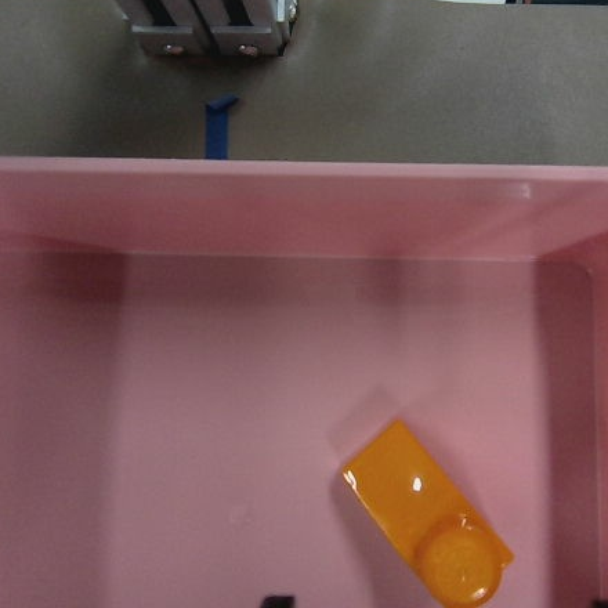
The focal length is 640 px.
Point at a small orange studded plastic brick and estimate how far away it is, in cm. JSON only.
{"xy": [434, 528], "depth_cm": 22.6}
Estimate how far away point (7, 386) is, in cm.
27.3
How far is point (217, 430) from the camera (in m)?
0.27
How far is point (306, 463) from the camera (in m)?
0.27
